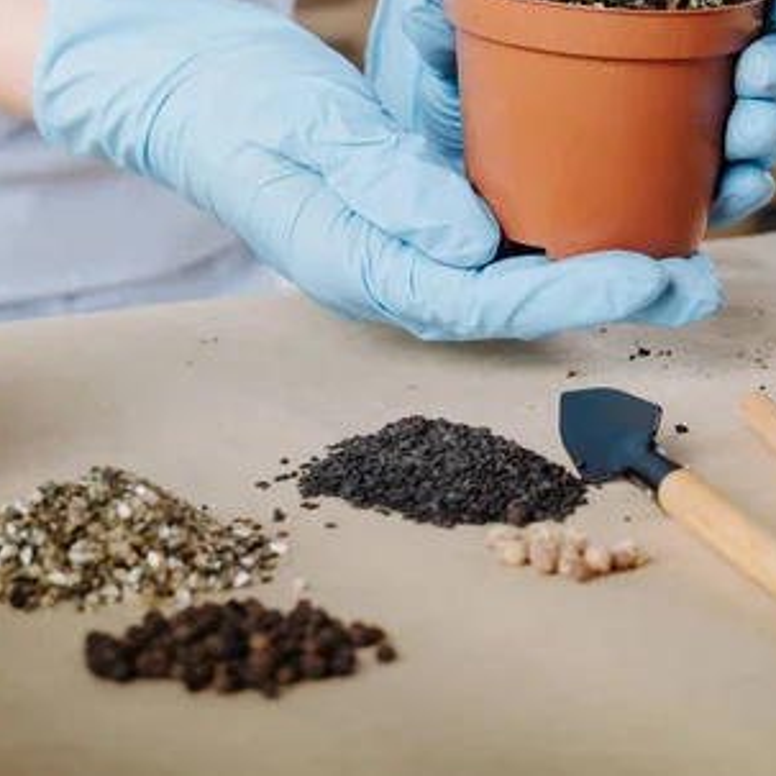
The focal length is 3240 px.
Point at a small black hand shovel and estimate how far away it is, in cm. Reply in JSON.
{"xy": [713, 518], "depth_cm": 87.1}
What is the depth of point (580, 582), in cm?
85.9
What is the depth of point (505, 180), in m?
0.99
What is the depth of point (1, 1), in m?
1.07
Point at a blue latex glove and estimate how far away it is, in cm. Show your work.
Location: (308, 162)
Edge pixels: (47, 14), (687, 321)
Span in the image = √((687 − 47)² + (321 − 14)²) = 710 px
True span ≈ 22.5 cm
Distance = focal length × true span / span in the image = 3240 × 22.5 / 710 = 102.7 cm
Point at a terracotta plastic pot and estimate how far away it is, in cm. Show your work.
Location: (595, 116)
Edge pixels: (457, 75), (720, 152)
Span in the image = √((720 − 457)² + (152 − 75)²) = 274 px
True span ≈ 8.3 cm
Distance = focal length × true span / span in the image = 3240 × 8.3 / 274 = 98.1 cm
